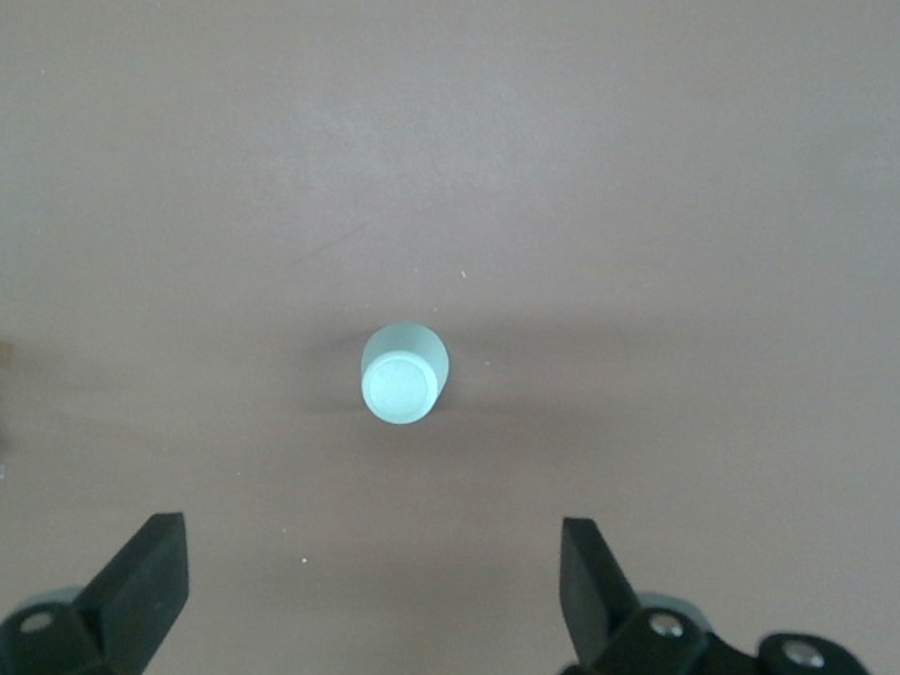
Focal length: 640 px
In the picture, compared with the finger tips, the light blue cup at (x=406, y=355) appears higher.
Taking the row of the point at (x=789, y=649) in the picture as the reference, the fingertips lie above it.
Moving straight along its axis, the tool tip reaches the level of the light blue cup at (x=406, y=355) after 0.306 m.
